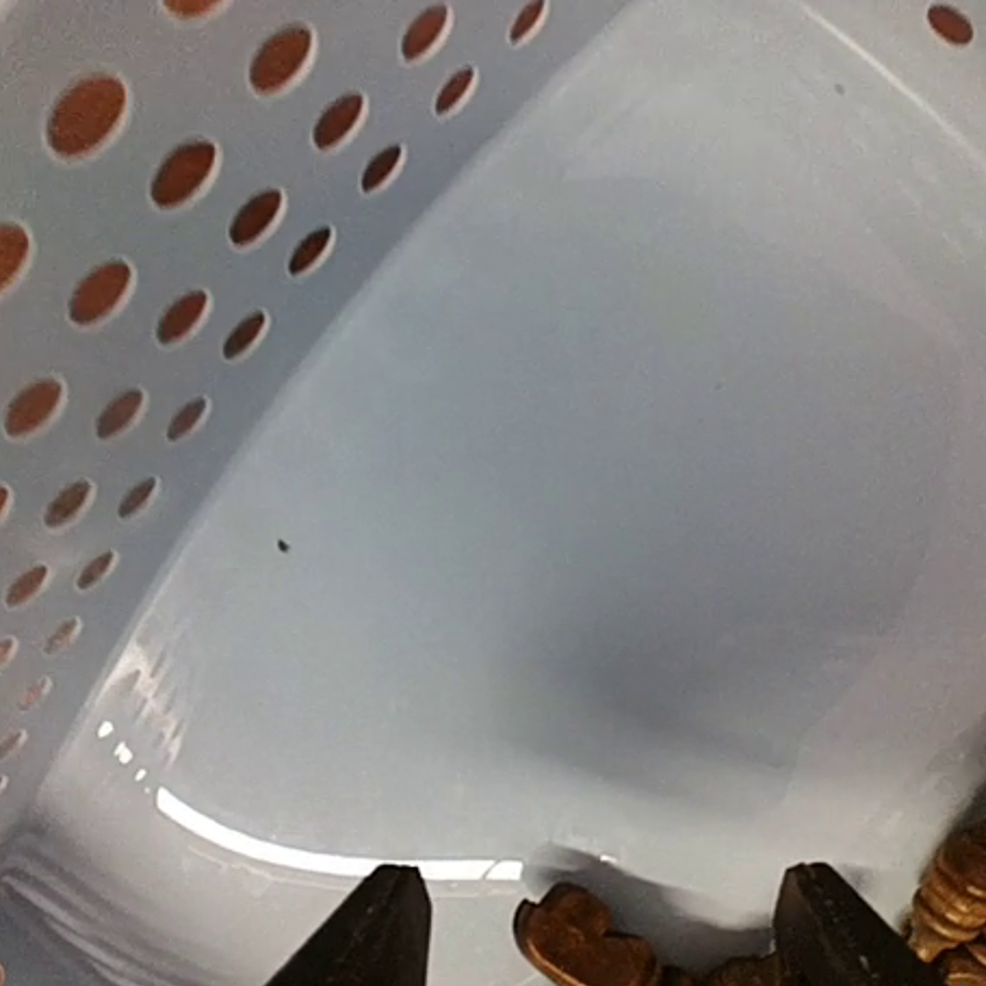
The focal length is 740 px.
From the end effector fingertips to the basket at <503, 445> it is 7.1 cm.
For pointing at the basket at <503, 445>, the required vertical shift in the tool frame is up.
